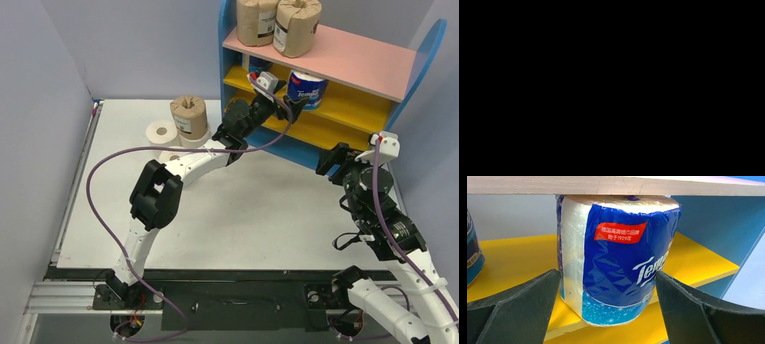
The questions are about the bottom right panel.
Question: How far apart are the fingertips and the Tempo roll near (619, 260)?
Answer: 3.8 cm

